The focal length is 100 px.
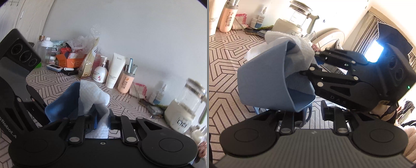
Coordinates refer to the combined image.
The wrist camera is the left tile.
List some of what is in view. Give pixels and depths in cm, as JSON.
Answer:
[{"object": "white paper towel", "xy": [93, 98], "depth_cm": 12.1}]

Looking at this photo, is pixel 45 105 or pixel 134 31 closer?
pixel 45 105

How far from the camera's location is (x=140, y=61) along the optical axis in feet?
1.706

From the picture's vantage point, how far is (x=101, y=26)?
22.19 inches

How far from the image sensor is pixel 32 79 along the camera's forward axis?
0.334 meters

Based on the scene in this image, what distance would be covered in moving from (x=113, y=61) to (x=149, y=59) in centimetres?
22.1

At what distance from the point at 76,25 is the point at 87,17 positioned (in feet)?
0.381

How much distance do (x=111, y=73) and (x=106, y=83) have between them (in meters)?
0.062

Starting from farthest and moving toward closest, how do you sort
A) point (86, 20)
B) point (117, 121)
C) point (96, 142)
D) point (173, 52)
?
point (86, 20), point (173, 52), point (117, 121), point (96, 142)

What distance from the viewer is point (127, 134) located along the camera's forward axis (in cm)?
6.2

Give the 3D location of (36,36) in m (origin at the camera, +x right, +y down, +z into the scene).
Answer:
(-0.777, -0.629, 0.801)

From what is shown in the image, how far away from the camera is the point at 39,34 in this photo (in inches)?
32.23

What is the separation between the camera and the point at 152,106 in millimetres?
441

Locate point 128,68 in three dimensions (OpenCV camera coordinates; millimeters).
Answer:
(125, -107, 451)

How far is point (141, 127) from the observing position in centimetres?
7.5

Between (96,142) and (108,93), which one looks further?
(108,93)

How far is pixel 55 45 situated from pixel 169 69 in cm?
71.4

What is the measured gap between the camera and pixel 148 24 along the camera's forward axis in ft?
1.416
